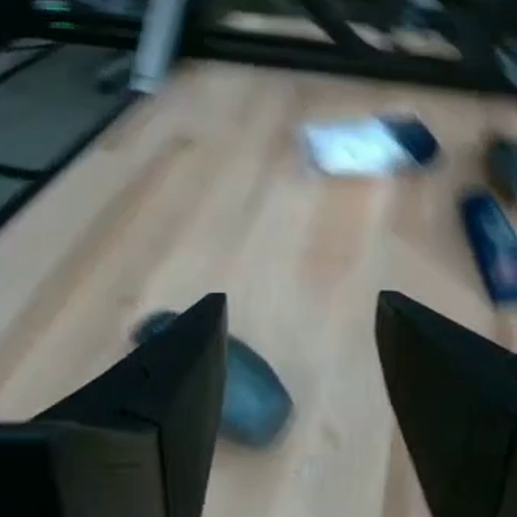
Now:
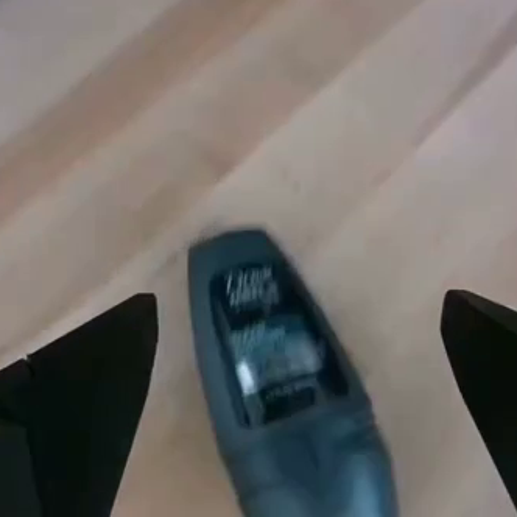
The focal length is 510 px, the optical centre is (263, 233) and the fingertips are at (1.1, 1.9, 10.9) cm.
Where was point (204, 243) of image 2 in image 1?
[147, 318]
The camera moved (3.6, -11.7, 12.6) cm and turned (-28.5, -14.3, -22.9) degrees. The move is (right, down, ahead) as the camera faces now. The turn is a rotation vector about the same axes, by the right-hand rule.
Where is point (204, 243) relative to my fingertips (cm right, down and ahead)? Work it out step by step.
Match in image 1: (147, 318)
Lens distortion: small
Without the rotation = (147, 318) rotated by (28.5, 14.3, 22.9) degrees = (301, 35)
Parallax in y = 35 - 243 = -208 px
Pixels from centre = 35 - 233 = -198 px
Depth = (focal length × move down - pixels from centre × move ahead) / parallax = (510 × (-11.7) - (-198) × 12.6) / (-208) = (-5967 - (-2494.8)) / (-208) = -3472.2 / (-208) = 16.7 cm
Right of the camera = (x - centre x) × depth / focal length = (204 - 263) × 16.7 / 510 = -1.9 cm
Down from the camera = (y - centre y) × depth / focal length = (243 - 233) × 16.7 / 510 = 0.3 cm
Offset = (right, down, depth) - fingertips = (-1.9, 0.3, 16.7) - (1.1, 1.9, 10.9) = (-3.0, -1.6, 5.8) cm
Between the fingers? no
